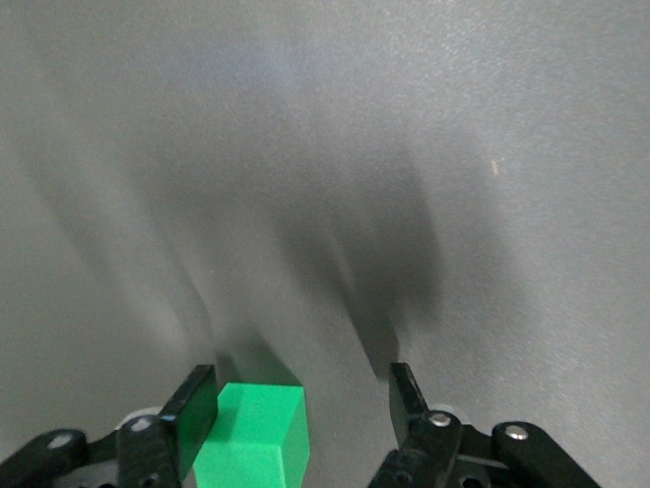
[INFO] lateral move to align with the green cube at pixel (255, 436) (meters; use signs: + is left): 0.015
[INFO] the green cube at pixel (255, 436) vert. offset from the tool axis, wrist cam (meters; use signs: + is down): 0.001
